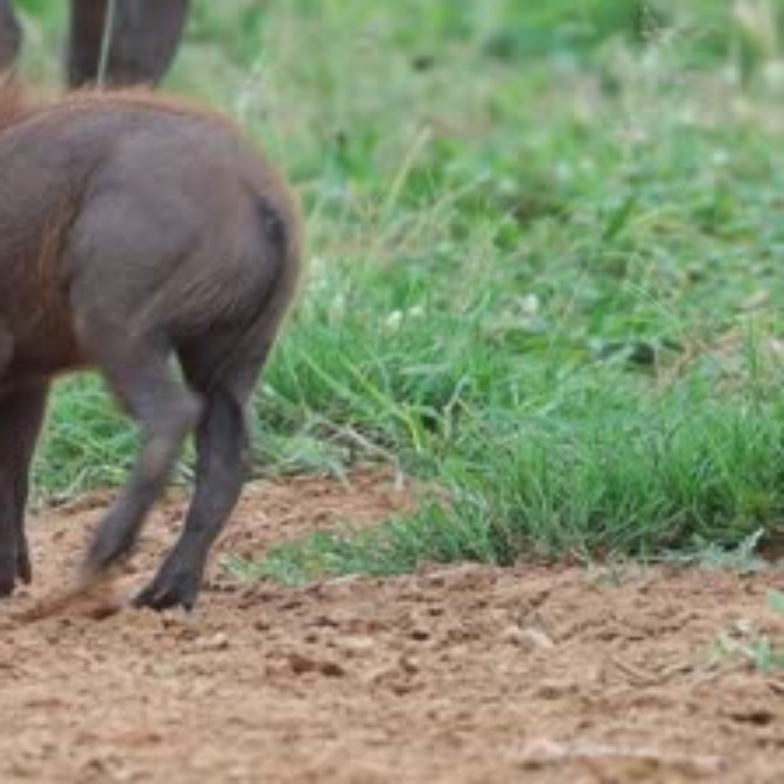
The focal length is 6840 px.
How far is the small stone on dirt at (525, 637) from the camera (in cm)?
1129.7
